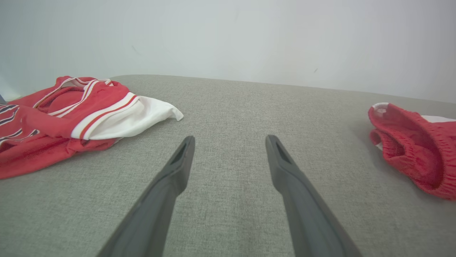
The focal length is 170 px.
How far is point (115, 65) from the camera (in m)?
0.61
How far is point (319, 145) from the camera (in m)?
0.23
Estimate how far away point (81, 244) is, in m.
0.14
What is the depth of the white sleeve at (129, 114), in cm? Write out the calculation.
Actual size ≈ 11.8 cm
Edges: (71, 135), (166, 102)
Size in pixels = sqrt((166 - 71)^2 + (135 - 102)^2) = 101 px
Distance = focal length * actual size / size in pixels = 170 * 11.8 / 101 = 19.9 cm
